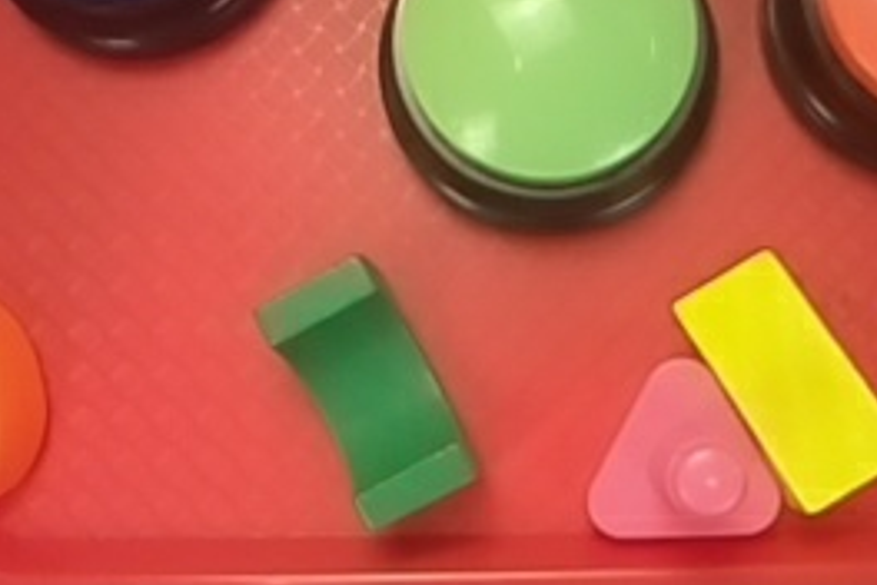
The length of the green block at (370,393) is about 6 cm.
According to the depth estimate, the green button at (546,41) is 25 cm from the camera.
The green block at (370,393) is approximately 3 cm in width.
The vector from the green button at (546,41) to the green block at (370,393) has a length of 9 cm.
